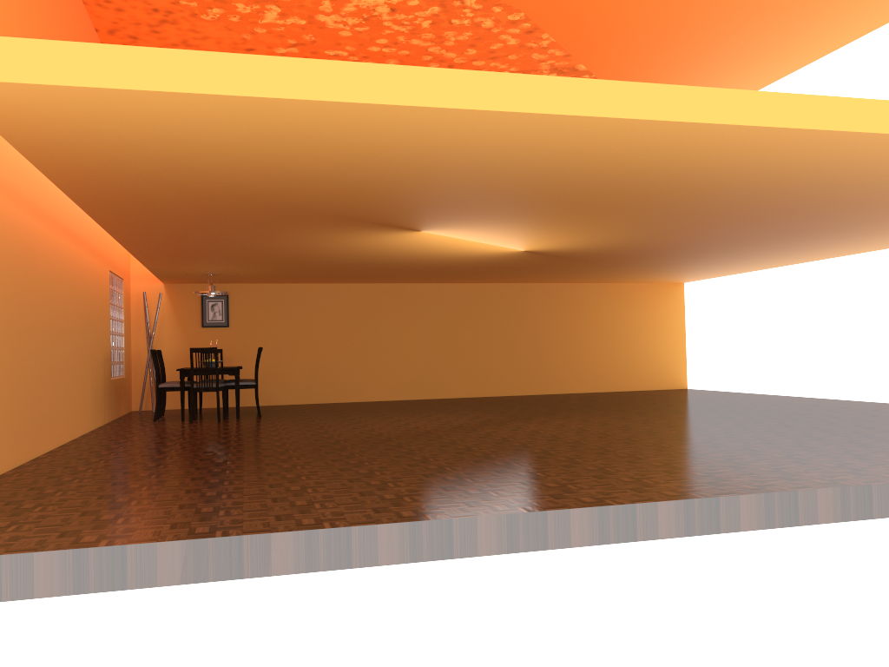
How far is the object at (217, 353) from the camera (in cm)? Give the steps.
Opposite edges: (216, 339), (217, 367)
Real size ≈ 32.0 cm
Size in the image = √((217 - 216)² + (367 - 339)²) = 28 px
Focal length ≈ 770 px
Depth = focal length × real size / size in the image = 770 × 32.0 / 28 = 880.0 cm
